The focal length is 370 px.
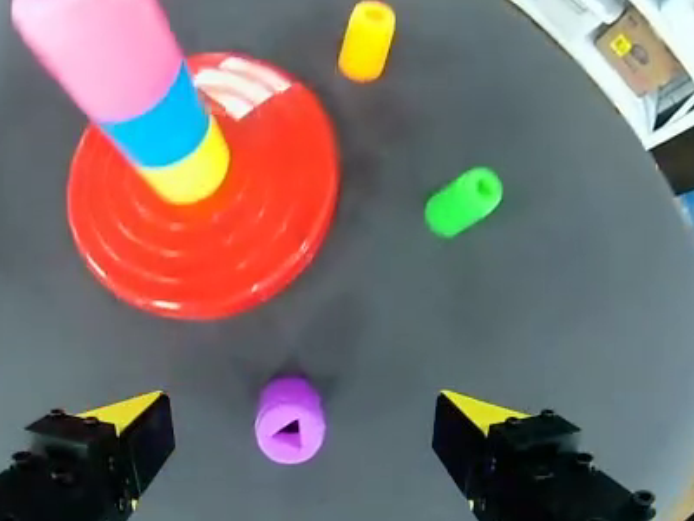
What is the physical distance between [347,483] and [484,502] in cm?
14.8

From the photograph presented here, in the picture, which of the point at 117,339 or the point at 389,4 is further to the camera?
the point at 389,4

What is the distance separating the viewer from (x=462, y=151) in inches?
9.42

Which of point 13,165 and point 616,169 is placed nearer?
point 13,165

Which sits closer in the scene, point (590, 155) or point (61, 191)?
point (61, 191)

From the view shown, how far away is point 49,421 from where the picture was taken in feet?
0.186

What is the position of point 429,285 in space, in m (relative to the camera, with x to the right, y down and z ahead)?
(0.050, 0.015, 0.221)

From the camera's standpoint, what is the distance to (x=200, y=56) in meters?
0.200

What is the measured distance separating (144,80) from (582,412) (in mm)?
330

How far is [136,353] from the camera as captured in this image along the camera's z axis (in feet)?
0.614

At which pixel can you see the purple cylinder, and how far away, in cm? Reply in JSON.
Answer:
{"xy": [290, 421], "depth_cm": 14.7}

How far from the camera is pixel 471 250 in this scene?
228 mm

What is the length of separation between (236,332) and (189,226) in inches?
2.57

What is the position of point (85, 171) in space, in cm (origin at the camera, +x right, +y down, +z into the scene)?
(-15.7, -5.6, 17.7)

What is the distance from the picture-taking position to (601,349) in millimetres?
236

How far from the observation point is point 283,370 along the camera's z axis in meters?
0.200

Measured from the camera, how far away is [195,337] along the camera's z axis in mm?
194

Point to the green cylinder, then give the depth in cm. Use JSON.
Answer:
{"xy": [465, 202], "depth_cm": 18.5}

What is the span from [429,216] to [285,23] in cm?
18.1
